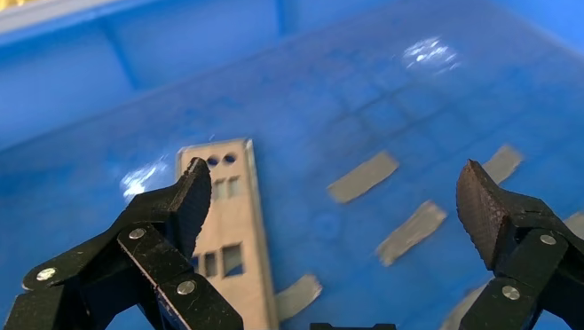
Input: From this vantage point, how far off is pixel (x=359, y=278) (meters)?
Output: approximately 0.210 m
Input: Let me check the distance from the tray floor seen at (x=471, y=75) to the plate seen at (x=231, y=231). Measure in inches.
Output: approximately 8.7 in
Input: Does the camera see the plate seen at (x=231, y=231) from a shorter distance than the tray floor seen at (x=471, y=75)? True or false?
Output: true
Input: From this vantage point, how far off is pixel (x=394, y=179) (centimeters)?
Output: approximately 24.6 cm
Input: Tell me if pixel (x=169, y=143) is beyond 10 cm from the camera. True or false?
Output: true
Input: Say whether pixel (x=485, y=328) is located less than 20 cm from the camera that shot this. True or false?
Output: true
